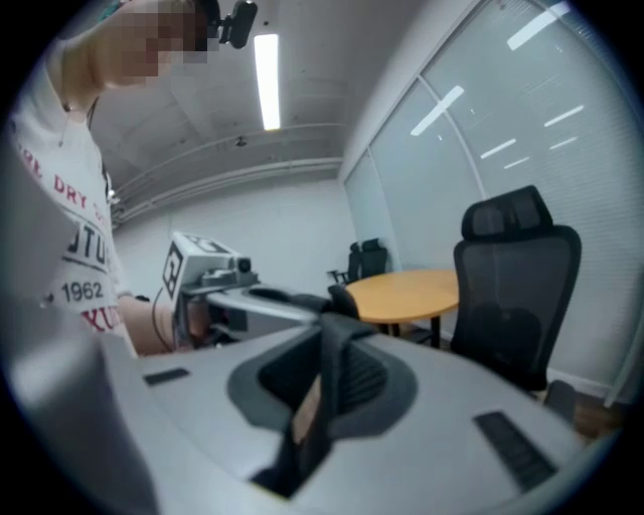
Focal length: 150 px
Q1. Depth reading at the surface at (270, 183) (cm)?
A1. 262 centimetres.

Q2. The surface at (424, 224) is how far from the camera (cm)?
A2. 123 centimetres.

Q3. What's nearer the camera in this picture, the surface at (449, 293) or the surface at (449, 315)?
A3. The surface at (449, 293).

